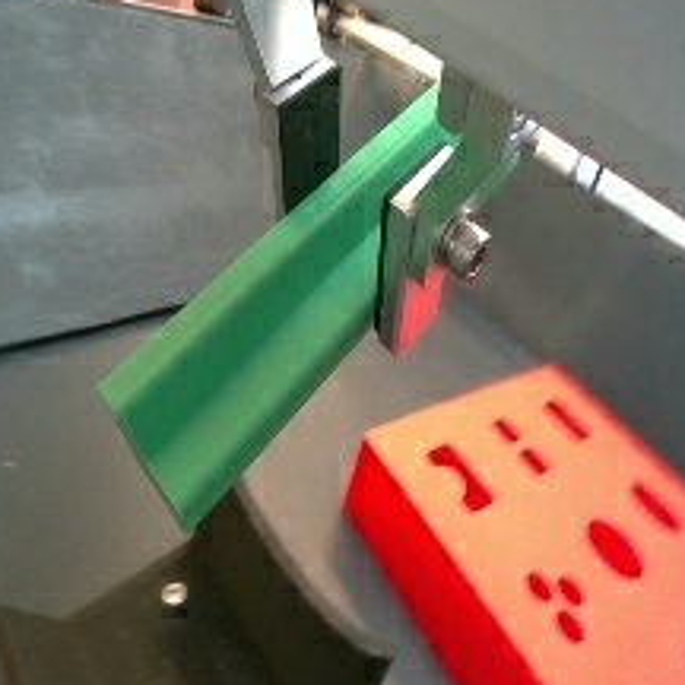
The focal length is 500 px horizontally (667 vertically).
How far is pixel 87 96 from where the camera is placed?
0.39 m

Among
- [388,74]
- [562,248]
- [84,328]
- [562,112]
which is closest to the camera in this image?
[562,112]

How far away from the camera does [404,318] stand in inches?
4.96

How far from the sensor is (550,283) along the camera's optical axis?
1.798ft

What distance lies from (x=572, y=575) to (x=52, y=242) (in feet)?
1.26

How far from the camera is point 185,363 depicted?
0.364ft

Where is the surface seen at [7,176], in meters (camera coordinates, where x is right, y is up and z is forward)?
(-0.237, 0.088, 0.344)

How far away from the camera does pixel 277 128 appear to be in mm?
128

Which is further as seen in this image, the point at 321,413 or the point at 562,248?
the point at 562,248

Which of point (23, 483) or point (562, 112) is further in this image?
point (23, 483)

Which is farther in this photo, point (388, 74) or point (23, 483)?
point (388, 74)

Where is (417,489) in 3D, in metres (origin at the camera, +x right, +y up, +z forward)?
(0.043, -0.065, 0.287)

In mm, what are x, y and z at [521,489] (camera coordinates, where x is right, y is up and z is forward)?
(115, -71, 317)

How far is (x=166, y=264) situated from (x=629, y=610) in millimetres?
377

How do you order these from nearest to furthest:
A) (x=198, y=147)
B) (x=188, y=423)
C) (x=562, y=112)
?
(x=562, y=112) < (x=188, y=423) < (x=198, y=147)

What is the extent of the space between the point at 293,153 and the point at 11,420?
0.854 feet

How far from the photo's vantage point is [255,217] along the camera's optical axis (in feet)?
1.60

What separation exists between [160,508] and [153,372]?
0.669 ft

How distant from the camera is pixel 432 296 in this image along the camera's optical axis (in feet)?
0.43

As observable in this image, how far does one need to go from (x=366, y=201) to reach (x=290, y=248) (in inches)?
1.09

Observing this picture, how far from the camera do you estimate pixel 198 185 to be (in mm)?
450

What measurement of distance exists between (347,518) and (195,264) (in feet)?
0.72

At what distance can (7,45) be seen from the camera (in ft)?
1.18
